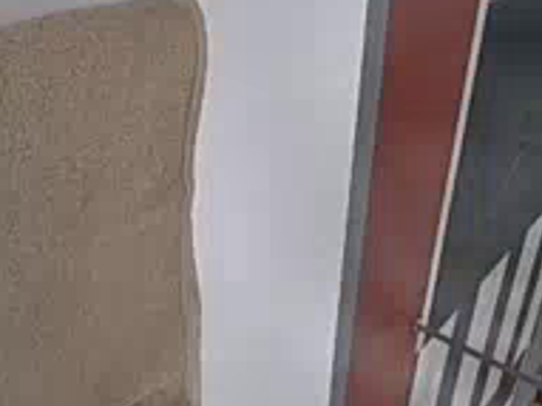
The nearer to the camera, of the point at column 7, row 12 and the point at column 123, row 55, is the point at column 7, row 12.
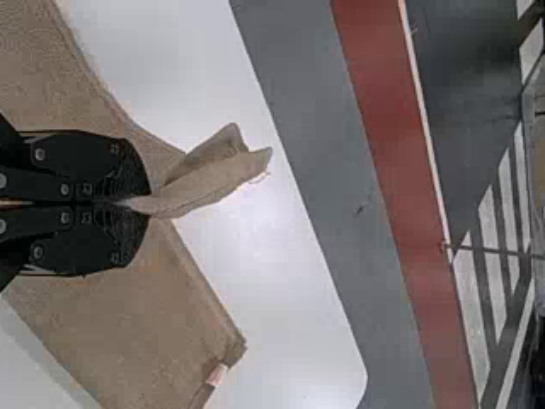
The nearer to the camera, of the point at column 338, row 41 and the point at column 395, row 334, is the point at column 338, row 41.
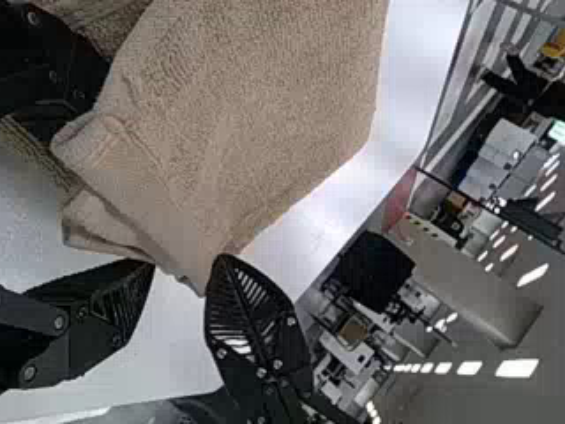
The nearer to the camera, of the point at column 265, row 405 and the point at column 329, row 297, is the point at column 265, row 405.
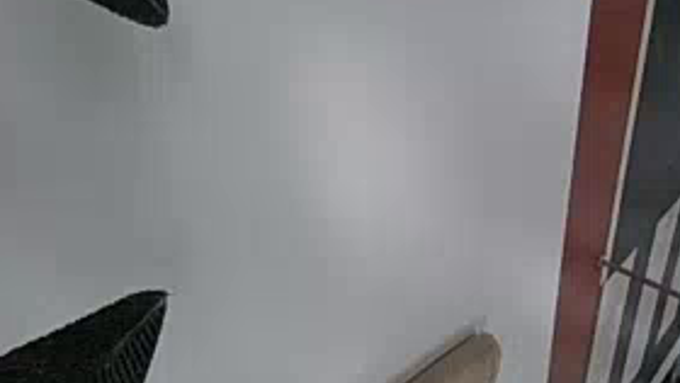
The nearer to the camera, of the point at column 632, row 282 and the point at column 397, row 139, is the point at column 397, row 139.
